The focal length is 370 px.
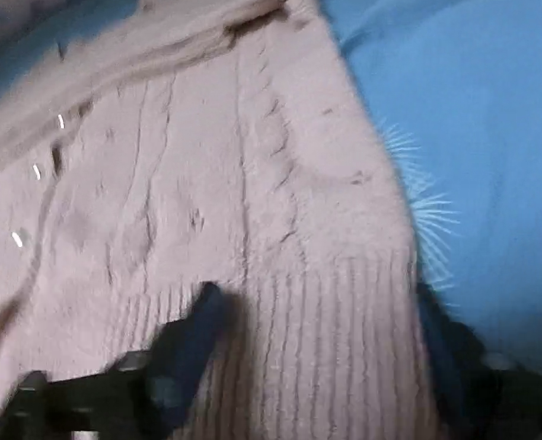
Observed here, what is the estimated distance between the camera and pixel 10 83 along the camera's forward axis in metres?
0.467

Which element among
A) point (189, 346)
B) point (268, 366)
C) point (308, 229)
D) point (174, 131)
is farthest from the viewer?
point (174, 131)

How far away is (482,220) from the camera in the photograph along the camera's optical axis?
0.407 feet

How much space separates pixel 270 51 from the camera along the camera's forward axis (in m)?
0.228

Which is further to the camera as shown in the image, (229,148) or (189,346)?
(229,148)

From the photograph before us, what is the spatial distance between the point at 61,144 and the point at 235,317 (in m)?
0.227

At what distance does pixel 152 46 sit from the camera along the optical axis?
263 mm

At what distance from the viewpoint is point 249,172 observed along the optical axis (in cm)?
16.9

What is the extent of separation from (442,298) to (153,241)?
12.5 cm

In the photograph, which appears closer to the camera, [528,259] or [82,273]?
[528,259]

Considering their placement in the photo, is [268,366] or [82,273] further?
[82,273]

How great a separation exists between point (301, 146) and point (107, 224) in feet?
0.362

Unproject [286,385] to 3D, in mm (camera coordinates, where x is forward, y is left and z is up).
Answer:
(109, -4, -54)

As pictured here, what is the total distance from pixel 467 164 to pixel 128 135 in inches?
8.10

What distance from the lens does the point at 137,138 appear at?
22.2 centimetres

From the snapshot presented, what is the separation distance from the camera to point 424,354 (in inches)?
3.91

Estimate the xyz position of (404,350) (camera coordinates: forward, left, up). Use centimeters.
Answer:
(10.3, -4.0, -4.2)

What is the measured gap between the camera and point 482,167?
135 millimetres

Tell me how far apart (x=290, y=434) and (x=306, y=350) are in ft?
0.095

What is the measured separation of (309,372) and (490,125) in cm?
13.5

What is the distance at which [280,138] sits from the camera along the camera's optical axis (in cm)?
17.5

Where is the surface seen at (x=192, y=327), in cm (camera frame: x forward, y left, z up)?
(9.7, 2.2, -3.0)

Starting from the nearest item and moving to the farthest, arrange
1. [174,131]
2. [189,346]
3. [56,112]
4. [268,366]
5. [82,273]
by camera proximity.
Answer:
1. [189,346]
2. [268,366]
3. [82,273]
4. [174,131]
5. [56,112]
